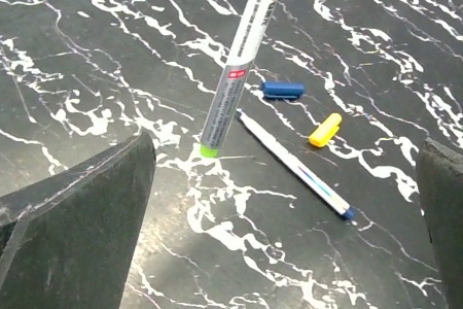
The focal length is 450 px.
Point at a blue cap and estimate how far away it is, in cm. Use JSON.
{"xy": [282, 90], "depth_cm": 42.6}
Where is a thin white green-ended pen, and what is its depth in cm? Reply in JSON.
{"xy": [244, 55], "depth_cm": 17.2}
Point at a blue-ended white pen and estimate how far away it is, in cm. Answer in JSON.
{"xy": [292, 166], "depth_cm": 38.6}
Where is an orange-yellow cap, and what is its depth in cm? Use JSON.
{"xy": [325, 131], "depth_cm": 41.3}
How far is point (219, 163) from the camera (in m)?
0.370
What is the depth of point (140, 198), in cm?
13.9
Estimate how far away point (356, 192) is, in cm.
40.0
